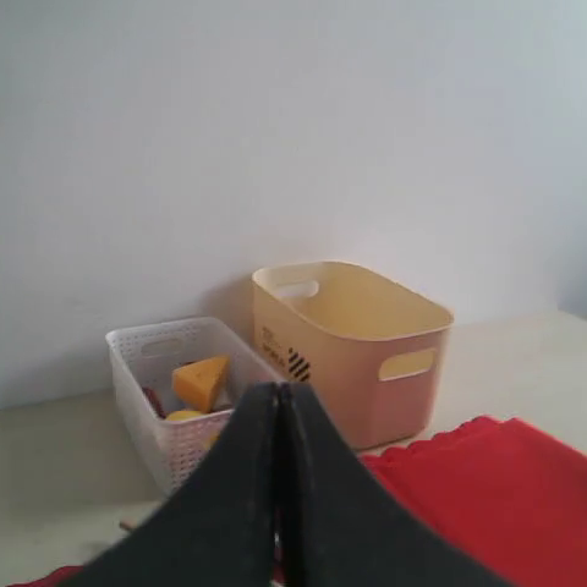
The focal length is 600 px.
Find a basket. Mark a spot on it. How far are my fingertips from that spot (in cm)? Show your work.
Where the fingertips would meet: pixel (284, 426), depth: about 12.0 cm
Basket: pixel (356, 312), depth: about 84.8 cm
Ahead = object depth - fingertip depth = 84.8 - 12.0 = 72.8 cm
Right of the fingertips: about 11.1 cm
Down from the fingertips: about 3.3 cm
Distance = sqrt(ahead^2 + right^2 + down^2) = sqrt(72.8^2 + 11.1^2 + 3.3^2) = 73.7 cm
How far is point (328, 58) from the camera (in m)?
0.749
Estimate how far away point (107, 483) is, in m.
0.591
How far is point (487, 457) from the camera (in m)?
0.656
